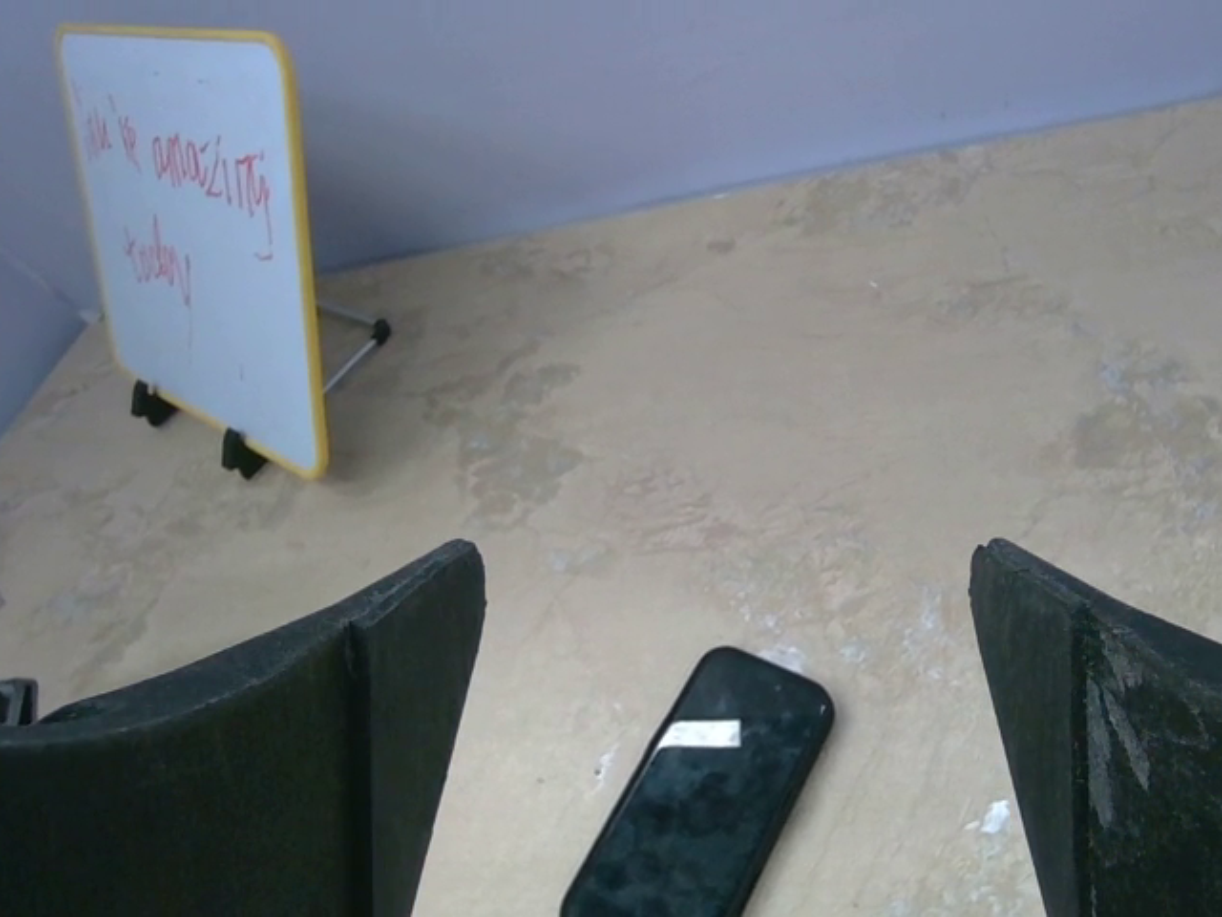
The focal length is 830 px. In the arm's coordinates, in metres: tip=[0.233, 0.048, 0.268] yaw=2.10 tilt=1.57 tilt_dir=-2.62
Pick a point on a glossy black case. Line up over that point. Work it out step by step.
Glossy black case: at (688, 835)
Spot straight below the gripper: (903, 886)
Offset right in the picture: about -0.092 m
Offset up in the picture: about 0.025 m
Picture right, in the arm's axes = (cos(yaw), sin(yaw)) = (cos(2.10), sin(2.10)) = (-0.505, 0.863)
Picture up, in the arm's axes = (-sin(yaw), cos(yaw)) = (-0.863, -0.505)
Move = offset right * picture right + offset up * picture up = -0.092 * (-0.505, 0.863) + 0.025 * (-0.863, -0.505) = (0.025, -0.092) m
Target = tip + move = (0.233, 0.048) + (0.025, -0.092) = (0.258, -0.044) m
Length of the move = sqrt(0.025^2 + (-0.092)^2) = 0.095 m
Already lined up (within 0.02 m)? 0.095 >= 0.02, so no
